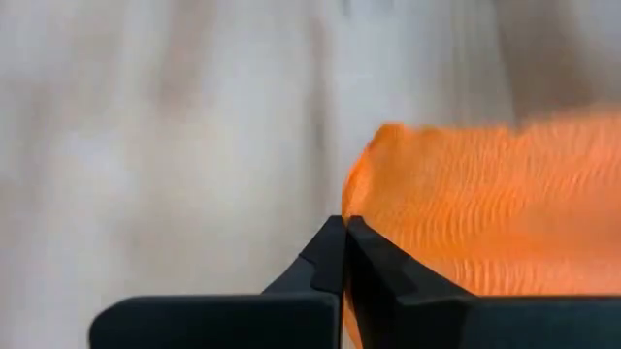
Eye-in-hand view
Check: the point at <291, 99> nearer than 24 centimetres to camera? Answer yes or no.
Yes
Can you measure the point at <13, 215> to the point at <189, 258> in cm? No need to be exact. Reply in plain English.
The estimated distance from the point at <189, 258> to the point at <13, 215> is 11 centimetres.
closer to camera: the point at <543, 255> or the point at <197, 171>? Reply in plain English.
Measured from the camera, the closer of the point at <543, 255> and the point at <197, 171> is the point at <543, 255>.
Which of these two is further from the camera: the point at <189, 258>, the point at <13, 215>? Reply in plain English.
As for the point at <189, 258> and the point at <13, 215>, the farther away is the point at <13, 215>.
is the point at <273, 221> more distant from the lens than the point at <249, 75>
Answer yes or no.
No
